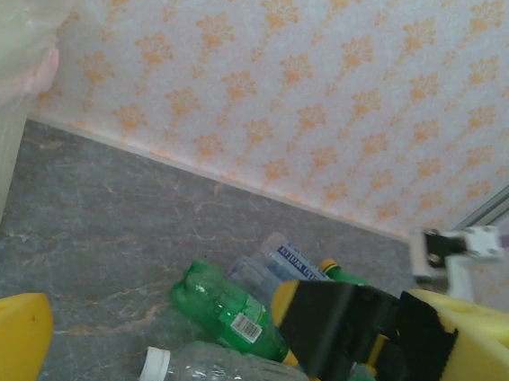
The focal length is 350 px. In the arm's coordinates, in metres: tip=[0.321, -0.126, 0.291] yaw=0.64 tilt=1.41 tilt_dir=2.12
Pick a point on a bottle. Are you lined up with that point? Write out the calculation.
Bottle: at (230, 372)
Going straight down, the gripper lands: below the picture
Offset right in the picture ≈ 0.118 m
Offset up in the picture ≈ 0.098 m
Picture right, in the arm's axes = (cos(yaw), sin(yaw)) = (cos(0.64), sin(0.64)) = (0.802, 0.597)
Picture up, in the arm's axes = (-sin(yaw), cos(yaw)) = (-0.597, 0.802)
Move = offset right · picture right + offset up · picture up = 0.118 · (0.802, 0.597) + 0.098 · (-0.597, 0.802) = (0.036, 0.149) m
New position = tip + move = (0.321, -0.126) + (0.036, 0.149) = (0.357, 0.023) m
Length of the move = √(0.036² + 0.149²) = 0.153 m
Lined up (within 0.02 m)? 0.153 ≥ 0.02, so no
